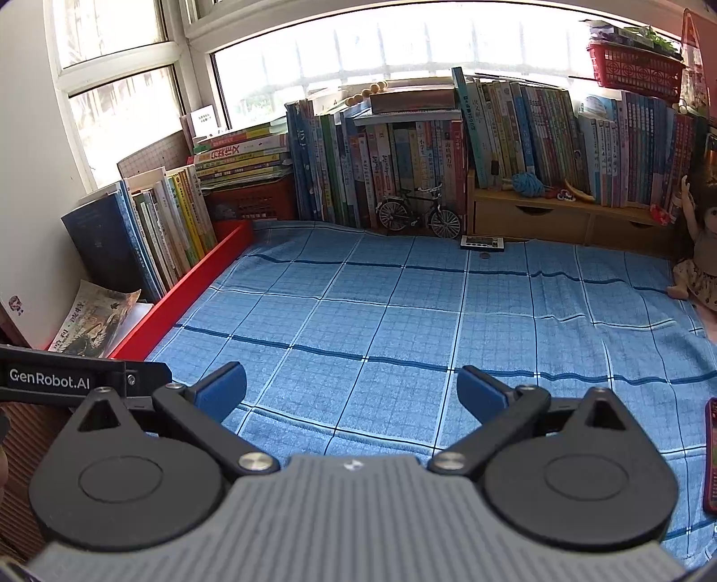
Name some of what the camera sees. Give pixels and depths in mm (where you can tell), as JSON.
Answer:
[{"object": "model bicycle", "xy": [420, 216], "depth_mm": 639}, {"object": "dark red phone", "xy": [709, 455]}]

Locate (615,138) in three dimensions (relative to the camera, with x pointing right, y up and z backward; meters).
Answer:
(0.456, 0.258, -0.410)

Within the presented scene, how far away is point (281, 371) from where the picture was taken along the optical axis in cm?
41.2

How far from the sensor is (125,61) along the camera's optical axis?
544mm

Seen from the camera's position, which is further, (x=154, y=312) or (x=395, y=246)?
(x=395, y=246)

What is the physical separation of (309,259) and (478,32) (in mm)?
650

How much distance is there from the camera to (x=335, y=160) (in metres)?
0.628

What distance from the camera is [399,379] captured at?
14.79 inches

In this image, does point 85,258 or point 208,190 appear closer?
point 85,258

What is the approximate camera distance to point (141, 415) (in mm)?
72

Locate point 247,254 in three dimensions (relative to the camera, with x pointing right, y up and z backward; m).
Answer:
(-0.225, 0.064, -0.674)

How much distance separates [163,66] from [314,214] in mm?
658

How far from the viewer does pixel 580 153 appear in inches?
19.37

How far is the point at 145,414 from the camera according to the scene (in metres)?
0.073

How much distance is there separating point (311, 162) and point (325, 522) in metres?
0.648

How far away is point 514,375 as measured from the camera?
34.9 cm

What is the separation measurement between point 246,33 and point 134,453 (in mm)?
952

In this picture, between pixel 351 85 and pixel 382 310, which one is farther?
pixel 351 85
